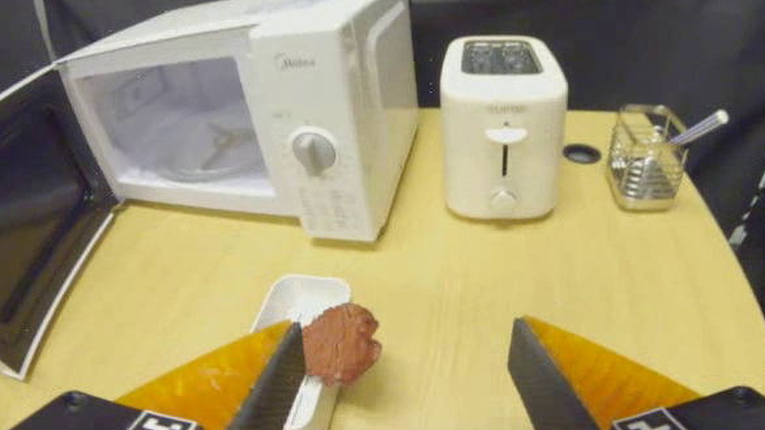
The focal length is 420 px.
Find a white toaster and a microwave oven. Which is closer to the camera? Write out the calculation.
White toaster: at (504, 123), depth ≈ 39.0 cm
Microwave oven: at (282, 103), depth ≈ 35.0 cm
Depths: 35.0 < 39.0
Closer to the camera: microwave oven
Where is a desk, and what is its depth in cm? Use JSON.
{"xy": [466, 299], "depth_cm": 35.6}
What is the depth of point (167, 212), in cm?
51.2
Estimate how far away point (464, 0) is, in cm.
68.7
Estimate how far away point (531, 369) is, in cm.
11.7
